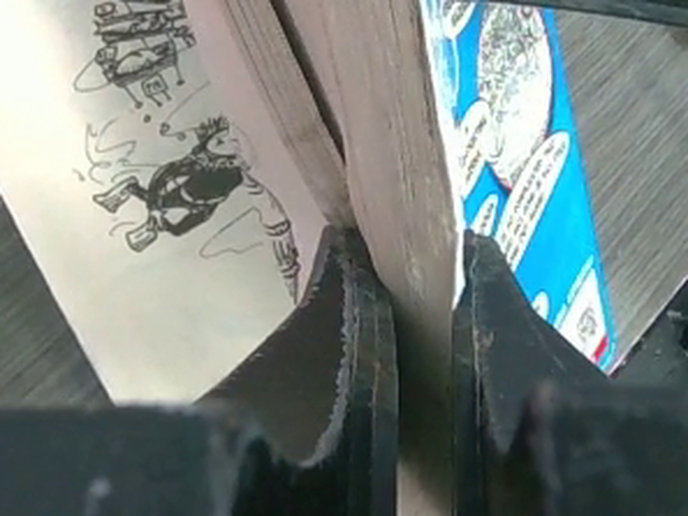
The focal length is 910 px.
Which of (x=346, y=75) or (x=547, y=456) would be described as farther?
(x=346, y=75)

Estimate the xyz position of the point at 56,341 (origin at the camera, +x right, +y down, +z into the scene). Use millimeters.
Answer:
(-83, 23, 280)

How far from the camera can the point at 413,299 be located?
0.409 feet

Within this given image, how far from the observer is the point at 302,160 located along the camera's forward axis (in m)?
0.148

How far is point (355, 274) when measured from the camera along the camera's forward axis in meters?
0.122

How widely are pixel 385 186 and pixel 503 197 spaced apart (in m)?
0.060

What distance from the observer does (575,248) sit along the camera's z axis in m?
0.223

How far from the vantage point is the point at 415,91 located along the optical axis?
4.81 inches

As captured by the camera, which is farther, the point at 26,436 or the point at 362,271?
the point at 362,271

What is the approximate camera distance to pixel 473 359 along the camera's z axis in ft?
0.301

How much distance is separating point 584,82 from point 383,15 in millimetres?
258

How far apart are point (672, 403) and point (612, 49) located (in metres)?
0.356

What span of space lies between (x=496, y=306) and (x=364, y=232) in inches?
1.22

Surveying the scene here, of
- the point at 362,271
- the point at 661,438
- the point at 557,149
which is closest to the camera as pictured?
the point at 661,438

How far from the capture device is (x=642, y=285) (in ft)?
1.183

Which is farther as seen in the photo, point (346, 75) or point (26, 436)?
point (346, 75)

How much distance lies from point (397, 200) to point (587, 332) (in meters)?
0.123

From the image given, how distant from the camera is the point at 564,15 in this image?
0.355 metres

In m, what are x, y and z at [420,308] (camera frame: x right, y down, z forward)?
(0.010, 0.007, 0.124)

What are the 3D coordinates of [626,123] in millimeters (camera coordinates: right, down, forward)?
(117, -55, 363)

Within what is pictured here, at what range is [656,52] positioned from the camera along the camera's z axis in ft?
1.221

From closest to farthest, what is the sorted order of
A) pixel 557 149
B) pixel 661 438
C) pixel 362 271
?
pixel 661 438 < pixel 362 271 < pixel 557 149

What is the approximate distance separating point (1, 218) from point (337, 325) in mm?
201
